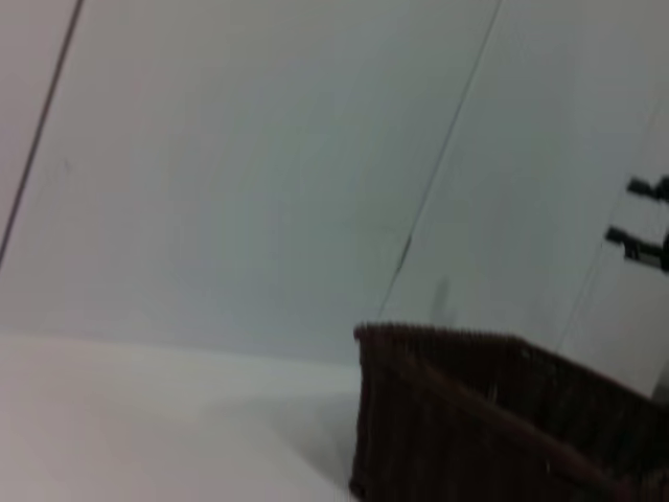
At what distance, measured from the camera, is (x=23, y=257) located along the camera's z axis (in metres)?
0.508

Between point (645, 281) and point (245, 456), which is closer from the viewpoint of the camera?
point (245, 456)

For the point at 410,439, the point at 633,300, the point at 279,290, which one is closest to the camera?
the point at 410,439

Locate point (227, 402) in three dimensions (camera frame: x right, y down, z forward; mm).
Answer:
(-89, 132, 568)

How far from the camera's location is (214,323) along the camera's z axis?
0.619 metres

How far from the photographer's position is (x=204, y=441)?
1.624 feet

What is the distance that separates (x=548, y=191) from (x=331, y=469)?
469 mm

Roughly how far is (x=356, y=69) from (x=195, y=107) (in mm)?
161

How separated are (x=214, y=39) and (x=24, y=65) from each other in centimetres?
14.5

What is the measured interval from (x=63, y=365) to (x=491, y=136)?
50.1 centimetres

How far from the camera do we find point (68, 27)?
46.8 cm

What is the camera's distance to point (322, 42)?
572 mm

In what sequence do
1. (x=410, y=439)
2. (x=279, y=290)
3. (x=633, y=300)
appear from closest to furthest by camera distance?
(x=410, y=439), (x=279, y=290), (x=633, y=300)

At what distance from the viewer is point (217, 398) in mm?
565

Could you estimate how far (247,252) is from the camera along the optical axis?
1.991 feet

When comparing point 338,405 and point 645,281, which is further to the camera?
point 645,281

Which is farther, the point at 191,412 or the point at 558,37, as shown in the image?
the point at 558,37

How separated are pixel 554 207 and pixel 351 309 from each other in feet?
1.041

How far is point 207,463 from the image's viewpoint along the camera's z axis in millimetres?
470

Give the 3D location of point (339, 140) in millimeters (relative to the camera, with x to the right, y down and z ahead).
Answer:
(11, -110, 616)

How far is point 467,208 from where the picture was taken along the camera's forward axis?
742 mm

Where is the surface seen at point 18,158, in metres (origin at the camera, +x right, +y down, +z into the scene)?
(-0.231, -0.071, 0.481)

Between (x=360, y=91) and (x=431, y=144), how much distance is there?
11.2 centimetres
